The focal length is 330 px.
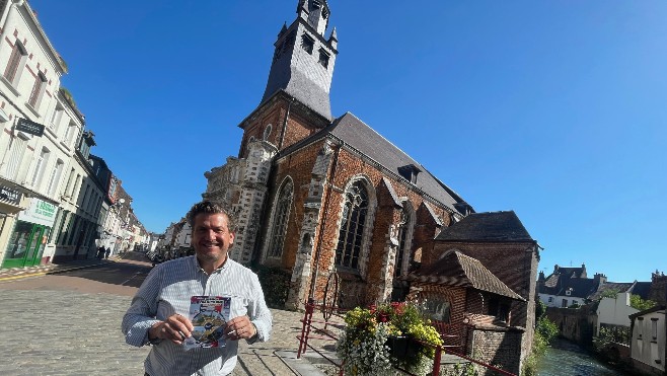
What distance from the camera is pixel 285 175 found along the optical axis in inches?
694

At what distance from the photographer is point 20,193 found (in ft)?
40.8

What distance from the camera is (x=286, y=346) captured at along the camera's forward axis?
749 centimetres

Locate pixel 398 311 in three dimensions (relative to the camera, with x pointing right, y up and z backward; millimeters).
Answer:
(985, -1862, -4926)

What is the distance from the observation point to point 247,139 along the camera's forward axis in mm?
25453

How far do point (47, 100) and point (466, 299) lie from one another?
59.1 ft

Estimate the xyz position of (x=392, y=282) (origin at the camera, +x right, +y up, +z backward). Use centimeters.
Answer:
(315, -501, -1739)

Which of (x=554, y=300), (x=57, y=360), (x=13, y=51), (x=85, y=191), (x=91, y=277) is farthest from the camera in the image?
(x=554, y=300)

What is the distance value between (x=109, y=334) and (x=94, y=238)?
83.5 ft

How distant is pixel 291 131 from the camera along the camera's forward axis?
2105 centimetres

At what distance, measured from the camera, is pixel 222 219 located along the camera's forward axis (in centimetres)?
220

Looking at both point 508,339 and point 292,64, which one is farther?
point 292,64

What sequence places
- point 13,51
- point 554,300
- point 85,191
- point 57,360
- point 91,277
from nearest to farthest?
1. point 57,360
2. point 13,51
3. point 91,277
4. point 85,191
5. point 554,300

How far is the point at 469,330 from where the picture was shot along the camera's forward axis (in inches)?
423

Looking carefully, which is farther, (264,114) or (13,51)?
(264,114)

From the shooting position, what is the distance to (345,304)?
15773mm

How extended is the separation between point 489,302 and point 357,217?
7.08 metres

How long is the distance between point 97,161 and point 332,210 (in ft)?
60.2

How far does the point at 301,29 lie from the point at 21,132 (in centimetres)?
1704

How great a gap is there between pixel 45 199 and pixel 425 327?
57.7 feet

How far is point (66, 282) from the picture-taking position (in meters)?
12.8

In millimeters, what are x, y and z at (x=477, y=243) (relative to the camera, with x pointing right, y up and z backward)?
(8252, -3185, -18688)
